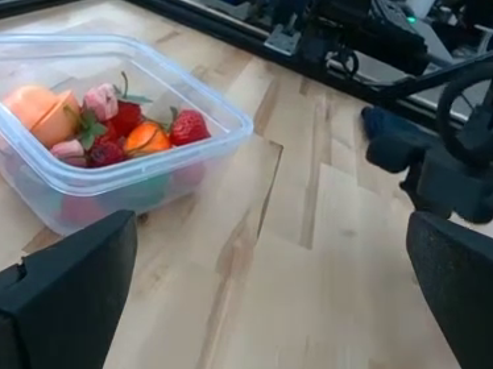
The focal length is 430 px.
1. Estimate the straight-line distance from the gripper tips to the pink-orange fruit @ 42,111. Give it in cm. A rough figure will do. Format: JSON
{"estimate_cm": 25}
